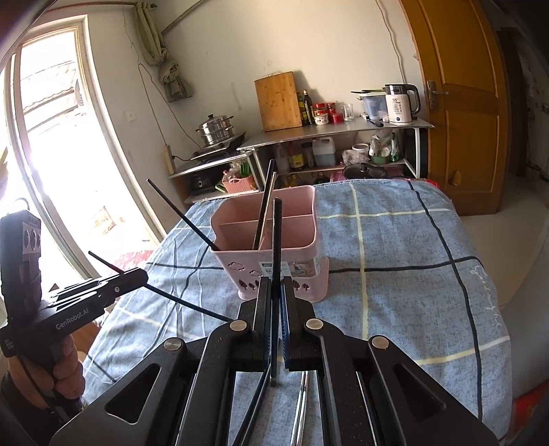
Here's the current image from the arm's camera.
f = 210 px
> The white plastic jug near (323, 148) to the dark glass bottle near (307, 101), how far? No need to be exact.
37 centimeters
